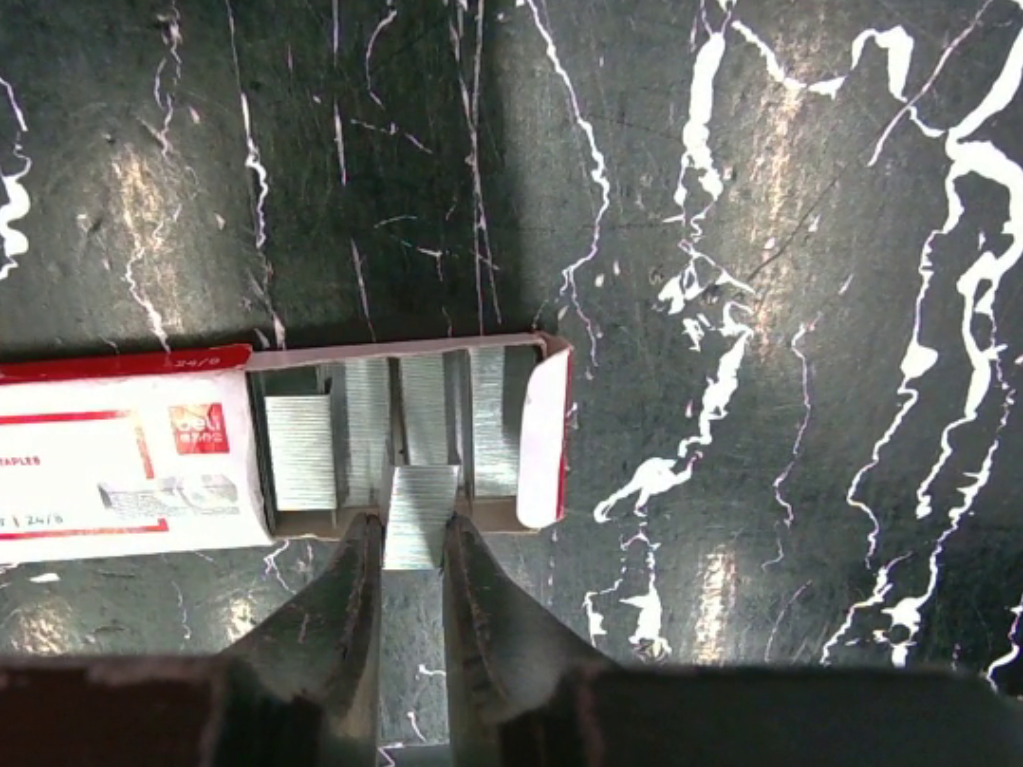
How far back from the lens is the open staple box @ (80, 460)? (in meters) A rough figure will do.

0.14

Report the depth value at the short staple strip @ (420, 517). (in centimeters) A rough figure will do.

14

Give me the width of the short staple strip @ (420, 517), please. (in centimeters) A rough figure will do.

1

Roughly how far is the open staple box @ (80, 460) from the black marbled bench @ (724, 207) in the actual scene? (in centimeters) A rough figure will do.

13

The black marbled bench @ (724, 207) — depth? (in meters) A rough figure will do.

0.13

